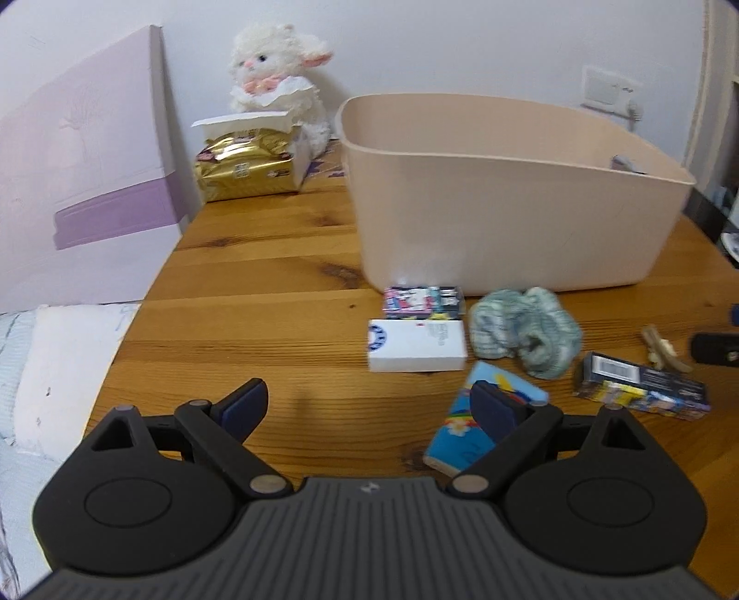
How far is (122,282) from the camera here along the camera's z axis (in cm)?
62.0

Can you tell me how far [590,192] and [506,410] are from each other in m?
0.152

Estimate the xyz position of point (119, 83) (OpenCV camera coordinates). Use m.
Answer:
(-0.446, -0.388, 0.394)

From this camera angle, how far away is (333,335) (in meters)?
0.241

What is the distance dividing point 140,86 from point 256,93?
244 mm

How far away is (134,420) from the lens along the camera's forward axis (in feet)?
0.249

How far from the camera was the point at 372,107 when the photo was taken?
0.311 metres

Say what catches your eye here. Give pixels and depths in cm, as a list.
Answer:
- wooden worktop (259, 277): 29.2 cm
- plush lamb (277, 77): 40.4 cm

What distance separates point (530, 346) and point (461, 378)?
49 millimetres

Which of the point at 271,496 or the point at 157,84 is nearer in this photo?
the point at 271,496

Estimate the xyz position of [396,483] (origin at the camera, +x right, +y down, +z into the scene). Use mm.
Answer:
(5, 36, 61)

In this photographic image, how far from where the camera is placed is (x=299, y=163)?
410 millimetres

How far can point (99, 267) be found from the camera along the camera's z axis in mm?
592

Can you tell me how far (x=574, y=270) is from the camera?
0.741 feet

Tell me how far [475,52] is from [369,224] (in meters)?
0.497

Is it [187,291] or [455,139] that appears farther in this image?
[455,139]

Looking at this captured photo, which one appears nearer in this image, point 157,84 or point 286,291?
point 286,291

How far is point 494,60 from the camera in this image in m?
0.472
